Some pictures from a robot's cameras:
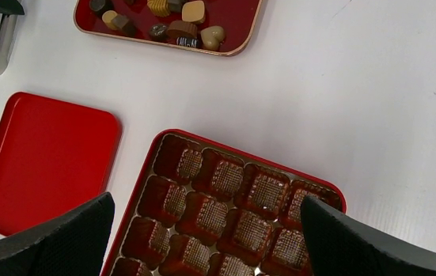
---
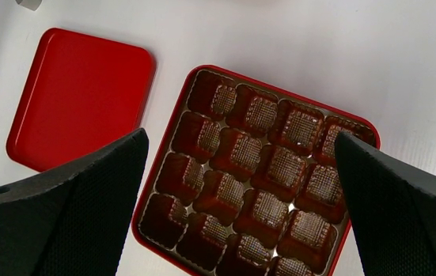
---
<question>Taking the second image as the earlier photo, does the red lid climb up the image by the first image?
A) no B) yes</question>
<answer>A)</answer>
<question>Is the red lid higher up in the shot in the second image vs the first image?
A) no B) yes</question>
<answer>B)</answer>
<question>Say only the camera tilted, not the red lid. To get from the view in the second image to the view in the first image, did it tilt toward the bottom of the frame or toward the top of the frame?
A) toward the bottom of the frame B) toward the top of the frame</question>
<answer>B)</answer>
